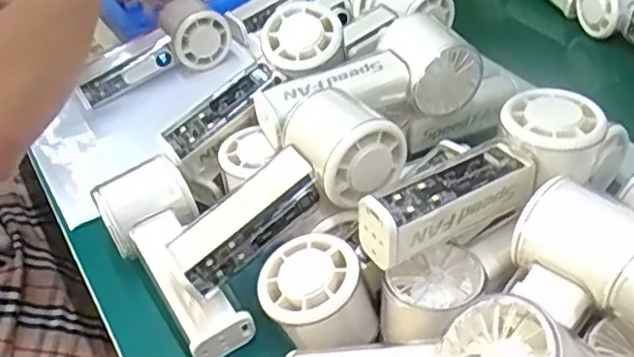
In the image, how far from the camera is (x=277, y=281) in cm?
35.5

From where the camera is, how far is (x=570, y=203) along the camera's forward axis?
0.342 meters

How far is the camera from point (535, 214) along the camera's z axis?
33.9 centimetres

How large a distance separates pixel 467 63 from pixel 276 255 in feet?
0.613

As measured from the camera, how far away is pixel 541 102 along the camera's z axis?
377 millimetres

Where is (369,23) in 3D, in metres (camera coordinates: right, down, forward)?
(0.048, -0.141, 0.594)

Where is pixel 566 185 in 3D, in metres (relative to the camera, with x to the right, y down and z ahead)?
(0.130, 0.004, 0.339)

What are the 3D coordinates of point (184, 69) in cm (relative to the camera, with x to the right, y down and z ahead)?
(-11.8, -9.7, 58.3)

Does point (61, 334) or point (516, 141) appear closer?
point (516, 141)

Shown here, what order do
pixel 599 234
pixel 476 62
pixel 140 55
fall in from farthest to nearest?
1. pixel 140 55
2. pixel 476 62
3. pixel 599 234

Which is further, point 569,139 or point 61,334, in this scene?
point 61,334

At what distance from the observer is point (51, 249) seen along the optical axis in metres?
0.641

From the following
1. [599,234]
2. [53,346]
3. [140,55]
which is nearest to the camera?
[599,234]

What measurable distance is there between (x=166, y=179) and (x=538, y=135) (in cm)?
23.5

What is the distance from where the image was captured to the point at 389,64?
443 mm

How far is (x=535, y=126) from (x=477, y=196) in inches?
2.02

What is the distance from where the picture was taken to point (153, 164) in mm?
433

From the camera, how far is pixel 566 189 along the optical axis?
0.340 metres

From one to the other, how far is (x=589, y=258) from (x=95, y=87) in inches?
16.37

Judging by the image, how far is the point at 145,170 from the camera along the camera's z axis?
17.02 inches

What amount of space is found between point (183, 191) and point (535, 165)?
0.223 metres

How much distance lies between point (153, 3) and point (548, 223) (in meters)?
0.509

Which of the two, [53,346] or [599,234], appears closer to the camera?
[599,234]
